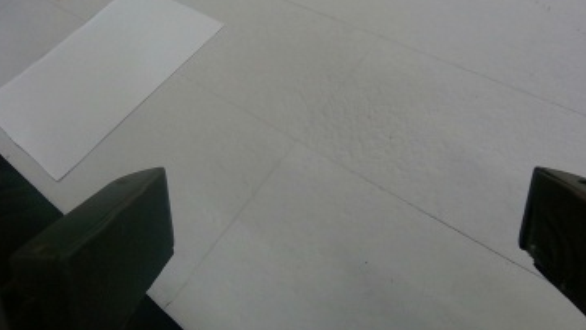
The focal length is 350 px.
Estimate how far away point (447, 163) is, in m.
0.18
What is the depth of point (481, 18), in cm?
22.9
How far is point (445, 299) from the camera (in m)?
0.15
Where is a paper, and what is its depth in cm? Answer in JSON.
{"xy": [65, 103], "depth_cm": 23.8}
